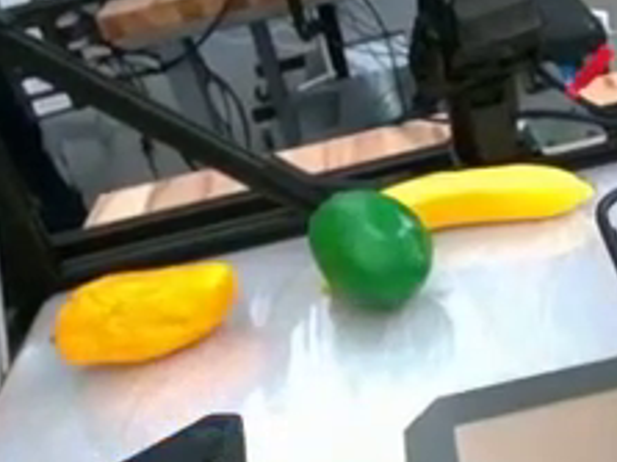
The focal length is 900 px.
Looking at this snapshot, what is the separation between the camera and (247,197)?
2.417 feet

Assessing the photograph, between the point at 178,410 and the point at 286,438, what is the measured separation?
8.1 centimetres

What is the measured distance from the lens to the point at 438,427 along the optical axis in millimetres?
453

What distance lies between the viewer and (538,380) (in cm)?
46.3

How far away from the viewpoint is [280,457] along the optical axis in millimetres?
472

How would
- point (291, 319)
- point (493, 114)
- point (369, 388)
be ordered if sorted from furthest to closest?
point (493, 114), point (291, 319), point (369, 388)

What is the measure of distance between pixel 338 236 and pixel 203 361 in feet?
0.385

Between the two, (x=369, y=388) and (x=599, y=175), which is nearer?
(x=369, y=388)

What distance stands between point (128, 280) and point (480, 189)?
237 mm

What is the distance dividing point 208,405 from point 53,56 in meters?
0.269

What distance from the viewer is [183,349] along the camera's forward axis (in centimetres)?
59.6

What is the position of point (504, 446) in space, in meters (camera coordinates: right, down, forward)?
(0.096, 0.105, 0.426)

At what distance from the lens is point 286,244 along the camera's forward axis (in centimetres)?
68.8

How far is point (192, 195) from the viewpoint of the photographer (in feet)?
2.608

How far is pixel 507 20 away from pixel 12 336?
41.2cm

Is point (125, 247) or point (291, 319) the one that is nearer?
point (291, 319)

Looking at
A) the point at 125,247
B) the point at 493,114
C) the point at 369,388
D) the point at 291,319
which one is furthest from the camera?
the point at 125,247

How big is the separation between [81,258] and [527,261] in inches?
13.91

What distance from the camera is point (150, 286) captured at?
1.922ft

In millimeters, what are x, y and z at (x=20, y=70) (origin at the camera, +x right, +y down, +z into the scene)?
(-188, -105, 651)

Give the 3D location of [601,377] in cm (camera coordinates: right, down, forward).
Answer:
(15.3, 7.6, 44.9)

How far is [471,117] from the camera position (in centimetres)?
65.4

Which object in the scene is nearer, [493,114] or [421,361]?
[421,361]
